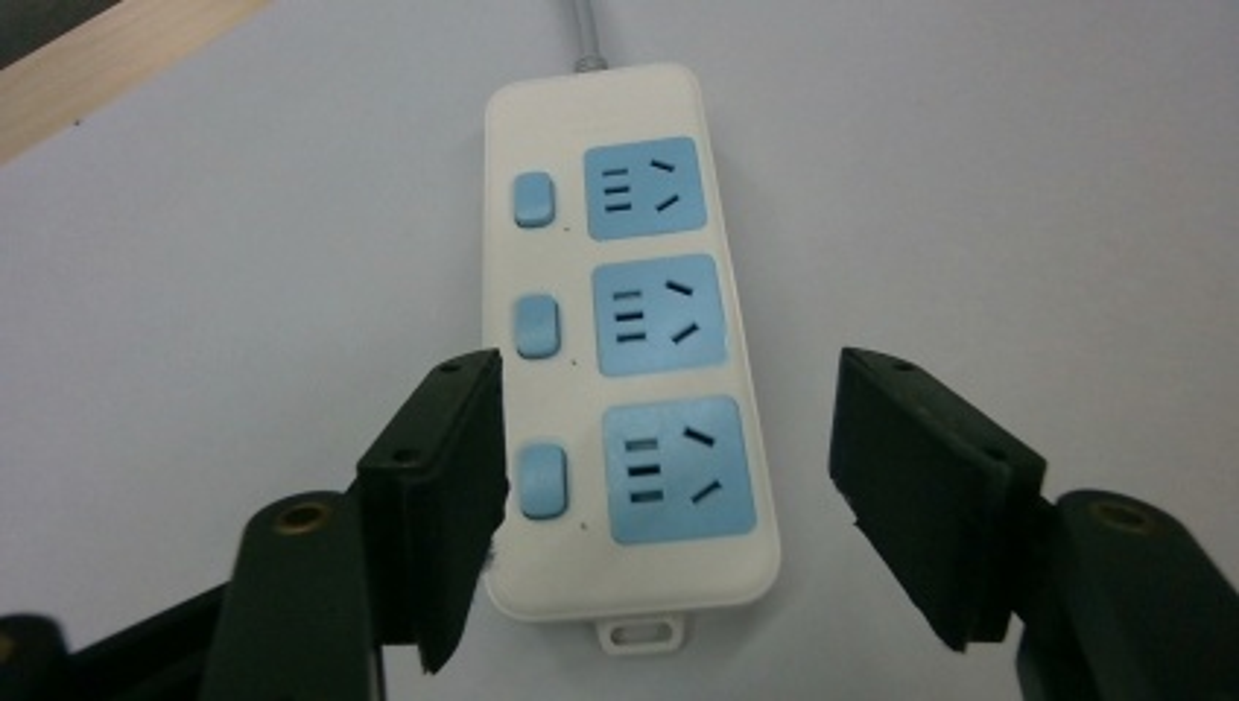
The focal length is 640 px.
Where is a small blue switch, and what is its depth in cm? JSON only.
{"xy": [539, 462], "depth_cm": 15.8}
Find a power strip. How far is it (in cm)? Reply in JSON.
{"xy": [638, 533], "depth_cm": 15.0}
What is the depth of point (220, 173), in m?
0.247
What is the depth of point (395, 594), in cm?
7.2
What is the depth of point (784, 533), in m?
0.177
